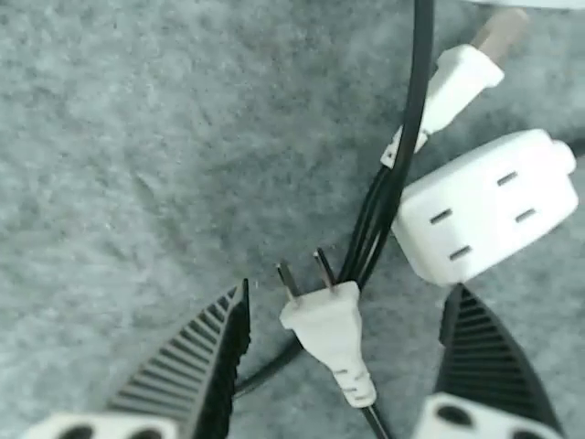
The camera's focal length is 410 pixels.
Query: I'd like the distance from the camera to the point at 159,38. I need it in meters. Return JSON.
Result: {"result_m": 0.133}
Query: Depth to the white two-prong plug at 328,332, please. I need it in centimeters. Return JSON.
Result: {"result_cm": 12.4}
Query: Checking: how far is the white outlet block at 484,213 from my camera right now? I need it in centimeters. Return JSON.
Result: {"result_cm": 11.8}
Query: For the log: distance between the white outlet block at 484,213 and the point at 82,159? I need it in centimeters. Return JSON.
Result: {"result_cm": 12.6}
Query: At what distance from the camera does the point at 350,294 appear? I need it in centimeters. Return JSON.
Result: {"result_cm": 12.3}
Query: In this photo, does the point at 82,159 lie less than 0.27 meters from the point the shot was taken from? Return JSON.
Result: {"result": true}
